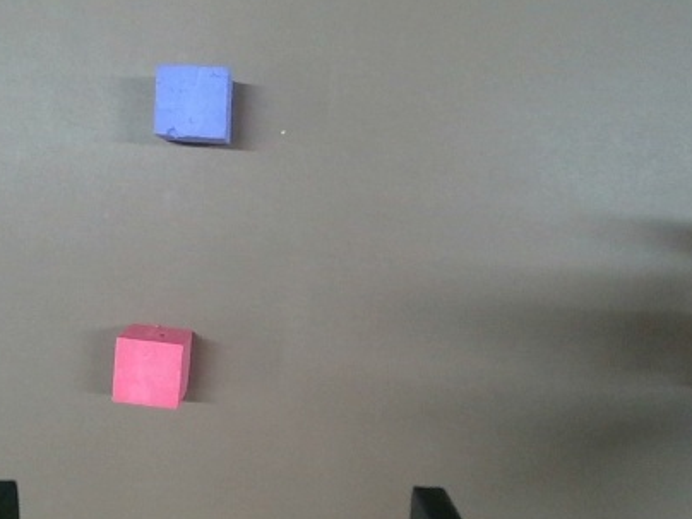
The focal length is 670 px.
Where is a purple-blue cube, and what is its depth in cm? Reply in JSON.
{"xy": [196, 105], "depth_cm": 56.1}
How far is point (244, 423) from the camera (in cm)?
65.1
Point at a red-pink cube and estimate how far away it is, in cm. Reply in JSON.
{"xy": [155, 369], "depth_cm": 58.7}
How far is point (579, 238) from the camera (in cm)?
62.2
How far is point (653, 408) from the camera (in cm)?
63.8
